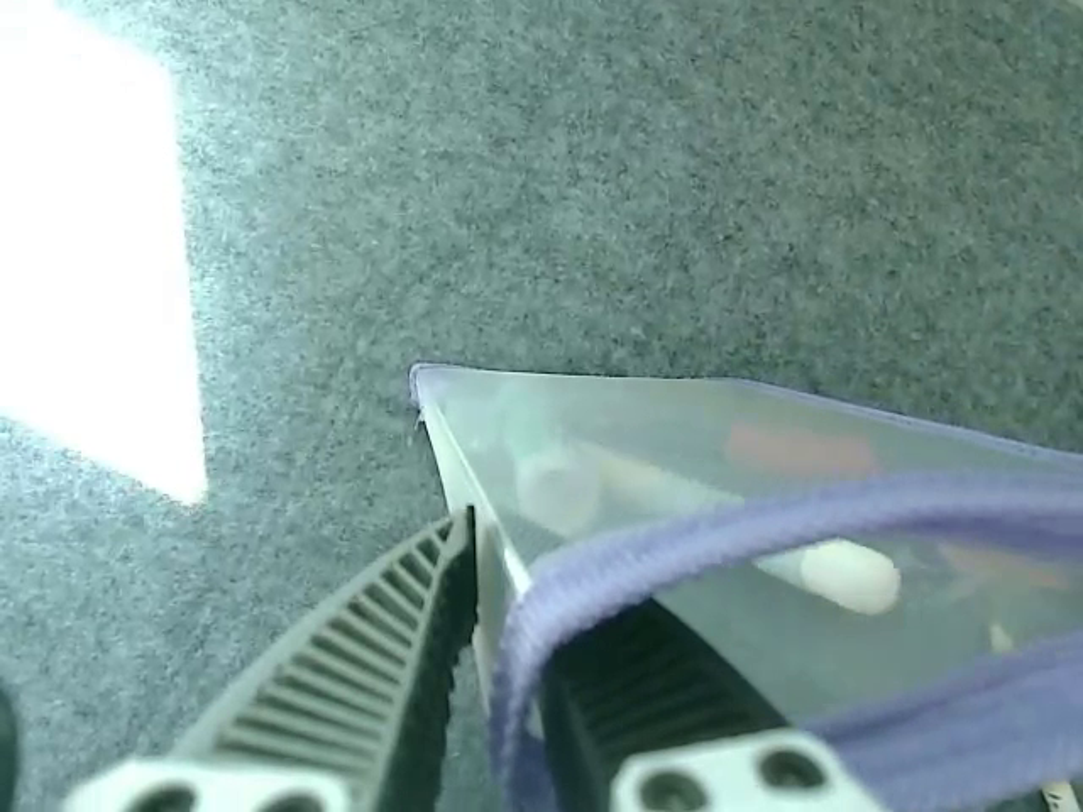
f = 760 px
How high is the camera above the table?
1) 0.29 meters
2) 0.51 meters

1

